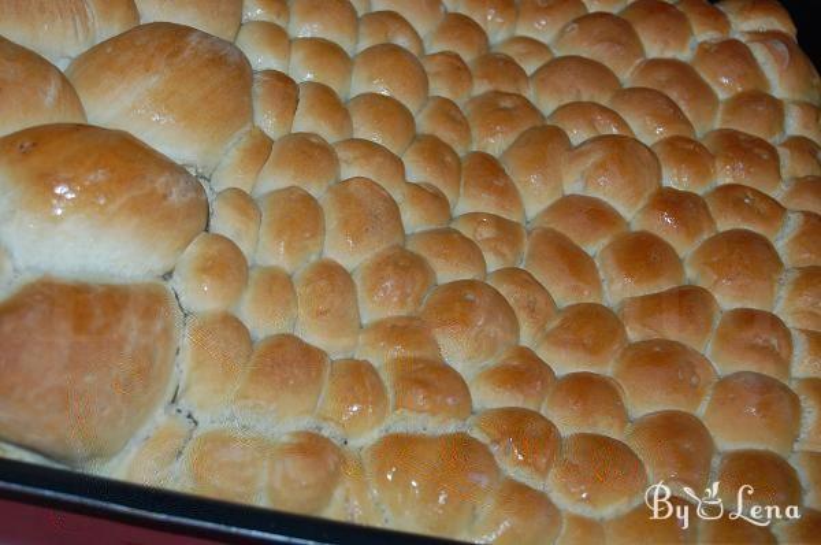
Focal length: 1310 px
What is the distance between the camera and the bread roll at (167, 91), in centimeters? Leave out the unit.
52.5
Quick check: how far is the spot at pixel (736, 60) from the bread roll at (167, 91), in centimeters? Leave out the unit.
28.4
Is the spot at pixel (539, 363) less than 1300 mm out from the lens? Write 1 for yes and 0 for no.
1
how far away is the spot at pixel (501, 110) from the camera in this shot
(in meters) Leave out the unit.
0.603
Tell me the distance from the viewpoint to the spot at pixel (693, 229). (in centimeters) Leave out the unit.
58.0
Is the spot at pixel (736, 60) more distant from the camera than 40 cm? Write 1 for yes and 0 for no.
1
